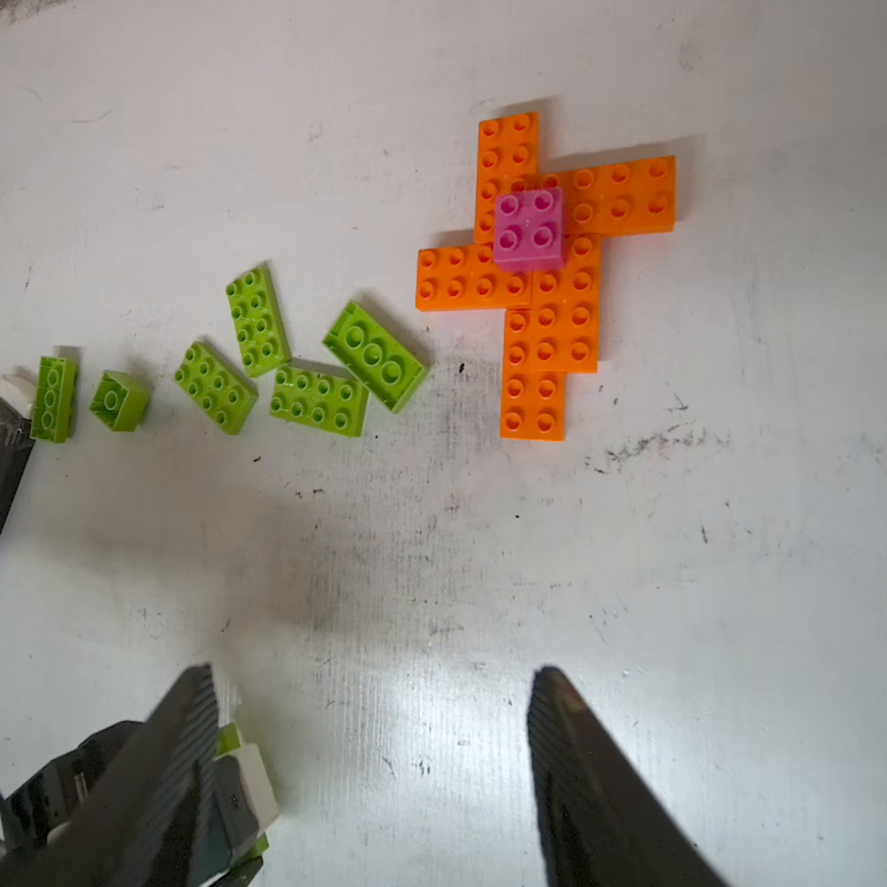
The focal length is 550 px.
<question>Tell me if the tool tip is pointed at the pink brick @ [527, 246] with no more than 4 centimetres of miss.</question>
<answer>No.</answer>
<question>Should the jaws be shifted right to match up with the lime-green studded plastic brick @ [226, 396]?</question>
<answer>No.</answer>
<question>How far is it, along the gripper's heading, from the fingertips to the lime-green studded plastic brick @ [226, 396]? Measure in cm.</question>
<answer>26.6 centimetres.</answer>
